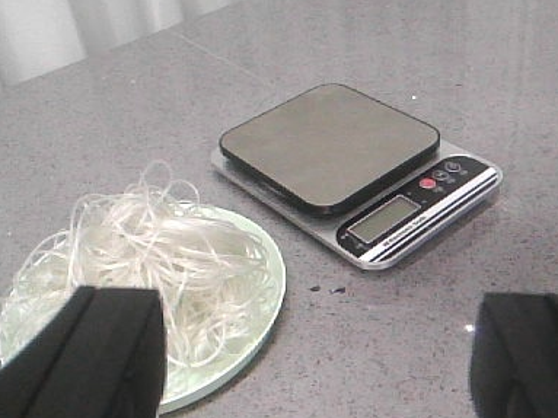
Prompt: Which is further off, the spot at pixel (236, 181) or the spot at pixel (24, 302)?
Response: The spot at pixel (236, 181)

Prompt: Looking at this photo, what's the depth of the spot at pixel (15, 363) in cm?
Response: Approximately 9.2 centimeters

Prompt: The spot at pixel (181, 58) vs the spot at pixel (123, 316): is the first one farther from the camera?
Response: Yes

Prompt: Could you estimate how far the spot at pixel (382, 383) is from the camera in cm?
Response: Approximately 41.3 centimeters

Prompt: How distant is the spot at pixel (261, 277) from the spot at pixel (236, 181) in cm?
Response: Approximately 12.4 centimeters

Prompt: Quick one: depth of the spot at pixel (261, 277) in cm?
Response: Approximately 45.9 centimeters

